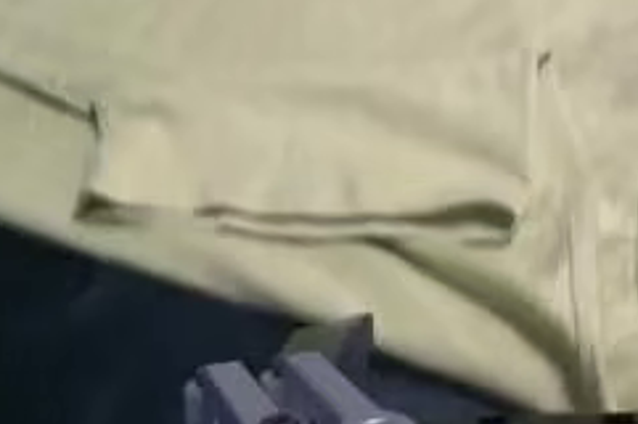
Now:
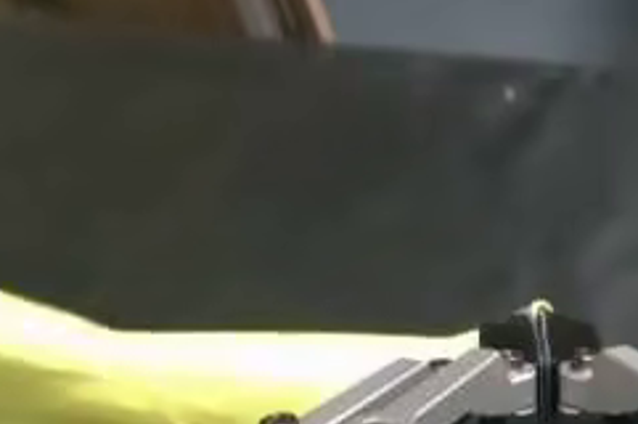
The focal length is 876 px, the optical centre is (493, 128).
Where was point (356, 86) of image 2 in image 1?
out of view
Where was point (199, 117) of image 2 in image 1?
out of view
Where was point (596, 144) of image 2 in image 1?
out of view
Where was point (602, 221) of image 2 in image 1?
out of view
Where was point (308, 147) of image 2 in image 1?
out of view
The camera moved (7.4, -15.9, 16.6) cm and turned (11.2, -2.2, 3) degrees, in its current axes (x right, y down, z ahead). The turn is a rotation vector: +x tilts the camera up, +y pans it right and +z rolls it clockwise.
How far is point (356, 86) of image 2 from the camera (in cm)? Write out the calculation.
Same point in image 1: out of view, so can't triangulate
Depth by eye: about 49.6 cm
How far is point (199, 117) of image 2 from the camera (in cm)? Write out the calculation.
Same point in image 1: out of view, so can't triangulate
Depth by eye: about 49.7 cm
